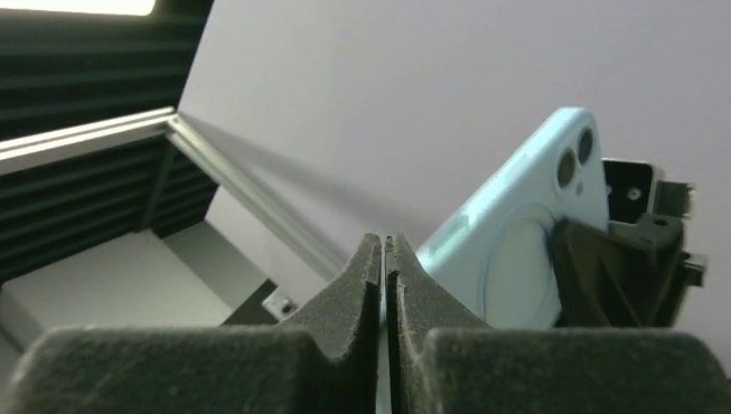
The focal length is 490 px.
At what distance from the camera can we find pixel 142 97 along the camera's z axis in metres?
2.572

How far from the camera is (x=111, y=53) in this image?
7.374ft

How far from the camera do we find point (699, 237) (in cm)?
54.3

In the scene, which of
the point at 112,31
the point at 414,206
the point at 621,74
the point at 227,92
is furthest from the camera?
the point at 112,31

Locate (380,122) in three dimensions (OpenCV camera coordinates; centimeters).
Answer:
(2.2, -12.2, 69.9)

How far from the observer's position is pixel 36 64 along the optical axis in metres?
2.009

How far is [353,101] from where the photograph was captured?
27.93 inches

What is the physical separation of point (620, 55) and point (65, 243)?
316.1cm

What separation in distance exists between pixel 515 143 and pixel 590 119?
44.1 centimetres

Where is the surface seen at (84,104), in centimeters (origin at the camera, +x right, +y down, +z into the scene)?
(-132.3, -48.4, 232.7)

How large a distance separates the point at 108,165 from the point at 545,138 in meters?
2.961

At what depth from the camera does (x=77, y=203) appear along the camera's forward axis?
2756 millimetres

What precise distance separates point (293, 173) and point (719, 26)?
611 millimetres

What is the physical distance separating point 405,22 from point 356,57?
90 mm

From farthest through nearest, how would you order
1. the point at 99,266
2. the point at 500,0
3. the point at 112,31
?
the point at 99,266 > the point at 112,31 > the point at 500,0

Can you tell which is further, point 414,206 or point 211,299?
point 211,299

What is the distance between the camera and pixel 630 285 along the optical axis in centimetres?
22.7

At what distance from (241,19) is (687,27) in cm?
60.8

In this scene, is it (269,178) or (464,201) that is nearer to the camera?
(464,201)

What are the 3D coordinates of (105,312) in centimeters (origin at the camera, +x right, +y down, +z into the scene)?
(-147.9, 60.2, 284.8)

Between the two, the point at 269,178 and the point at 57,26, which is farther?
the point at 57,26

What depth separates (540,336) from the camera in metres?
0.033

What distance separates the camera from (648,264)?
0.753 ft
